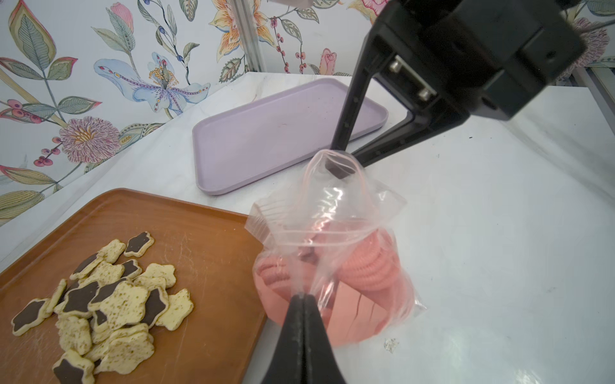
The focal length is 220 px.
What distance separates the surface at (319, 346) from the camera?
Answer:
approx. 7 cm
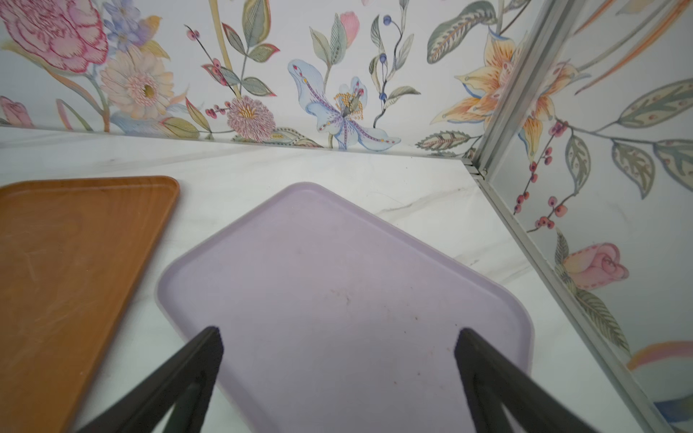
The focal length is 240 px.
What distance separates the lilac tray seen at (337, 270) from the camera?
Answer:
approx. 26 cm
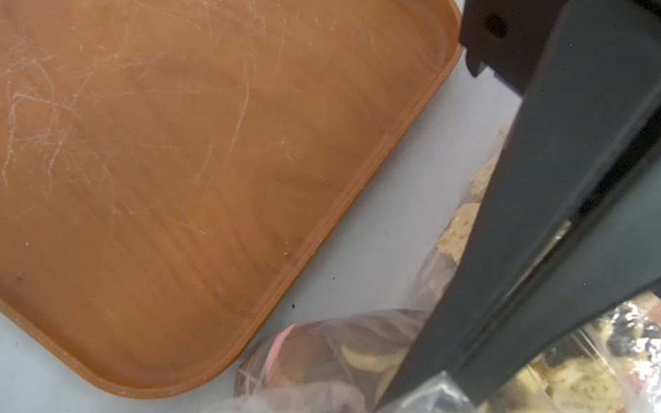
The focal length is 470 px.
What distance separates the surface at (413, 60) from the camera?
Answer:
approx. 23 cm
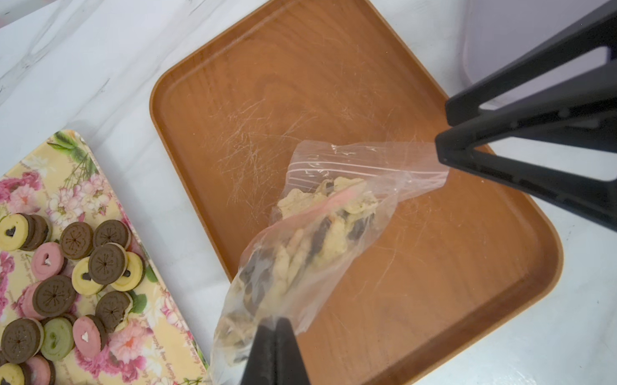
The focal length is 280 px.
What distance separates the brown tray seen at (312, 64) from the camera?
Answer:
approx. 25 cm
